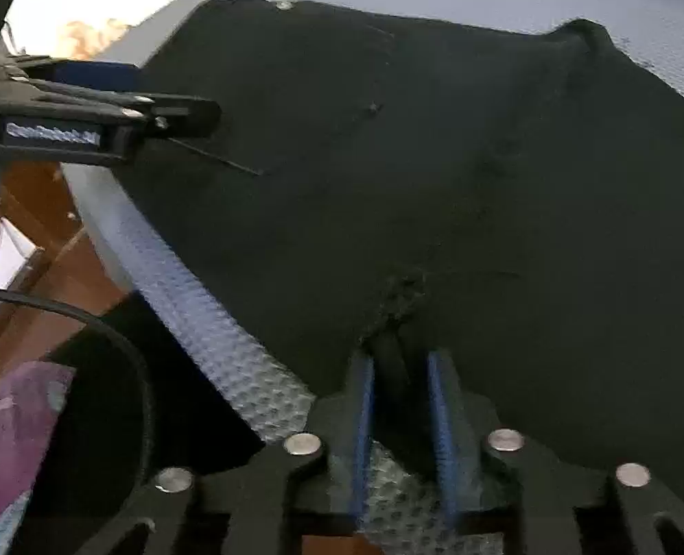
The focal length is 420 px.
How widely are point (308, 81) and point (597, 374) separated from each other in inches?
7.70

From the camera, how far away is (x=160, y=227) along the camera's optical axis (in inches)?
7.99

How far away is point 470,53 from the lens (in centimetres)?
19.2

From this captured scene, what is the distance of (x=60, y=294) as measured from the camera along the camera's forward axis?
1090 mm

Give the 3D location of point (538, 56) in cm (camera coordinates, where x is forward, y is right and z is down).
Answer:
(17.9, 9.9, -11.4)

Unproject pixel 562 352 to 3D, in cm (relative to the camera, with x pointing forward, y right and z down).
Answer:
(11.7, 6.7, 2.4)

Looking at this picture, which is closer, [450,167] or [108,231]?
[450,167]

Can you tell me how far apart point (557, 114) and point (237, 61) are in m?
0.193

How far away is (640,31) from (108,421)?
431 mm

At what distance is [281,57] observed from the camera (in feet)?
0.739

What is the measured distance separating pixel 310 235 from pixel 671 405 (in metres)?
0.147

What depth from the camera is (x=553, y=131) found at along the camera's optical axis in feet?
0.512

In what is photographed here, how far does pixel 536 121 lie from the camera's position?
0.529ft

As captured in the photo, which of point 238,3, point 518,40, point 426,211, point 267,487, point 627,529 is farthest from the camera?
point 238,3

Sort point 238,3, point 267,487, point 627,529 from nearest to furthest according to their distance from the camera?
point 627,529, point 267,487, point 238,3

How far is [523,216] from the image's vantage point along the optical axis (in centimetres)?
14.4

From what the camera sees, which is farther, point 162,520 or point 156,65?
point 156,65

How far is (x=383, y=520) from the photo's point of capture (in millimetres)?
119

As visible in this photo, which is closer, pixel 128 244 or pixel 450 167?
pixel 450 167

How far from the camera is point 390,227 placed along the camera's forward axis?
16.2 cm

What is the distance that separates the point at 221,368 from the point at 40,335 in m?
1.255

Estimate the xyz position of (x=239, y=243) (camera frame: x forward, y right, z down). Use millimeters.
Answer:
(181, -45, -14)

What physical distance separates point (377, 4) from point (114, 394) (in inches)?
13.88
